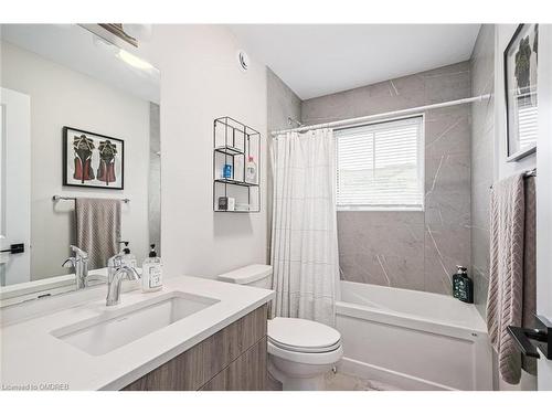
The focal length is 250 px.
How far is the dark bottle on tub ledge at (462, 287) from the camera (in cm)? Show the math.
Opposite edges: (462, 266), (462, 301)
True size: about 29.0 cm
Size in the image = 301 - 266 = 35 px
Distance = focal length * true size / size in the image = 250 * 29.0 / 35 = 207.1 cm
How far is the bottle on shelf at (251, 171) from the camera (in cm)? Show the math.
Opposite edges: (252, 155), (250, 183)
True size: about 21.2 cm
Size in the image = sqrt((252 - 250)^2 + (183 - 155)^2) = 28 px
Distance = focal length * true size / size in the image = 250 * 21.2 / 28 = 189.3 cm
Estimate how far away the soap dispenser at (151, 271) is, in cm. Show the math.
Opposite edges: (151, 244), (151, 291)
True size: about 21.8 cm
Size in the image = 291 - 244 = 47 px
Distance = focal length * true size / size in the image = 250 * 21.8 / 47 = 116.0 cm
